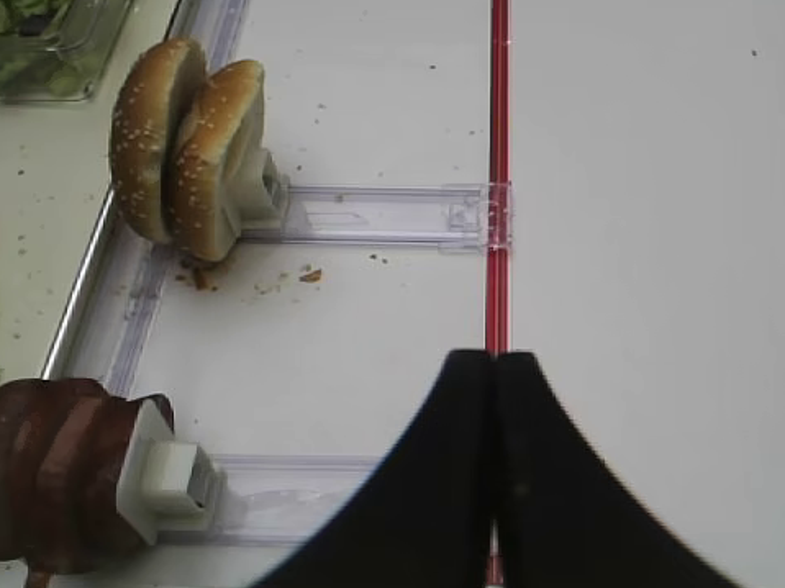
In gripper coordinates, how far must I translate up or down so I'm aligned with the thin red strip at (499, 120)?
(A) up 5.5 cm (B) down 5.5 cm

B

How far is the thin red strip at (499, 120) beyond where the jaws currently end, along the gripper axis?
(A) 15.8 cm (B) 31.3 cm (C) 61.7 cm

B

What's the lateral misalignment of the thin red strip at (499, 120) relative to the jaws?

right 0.5 cm

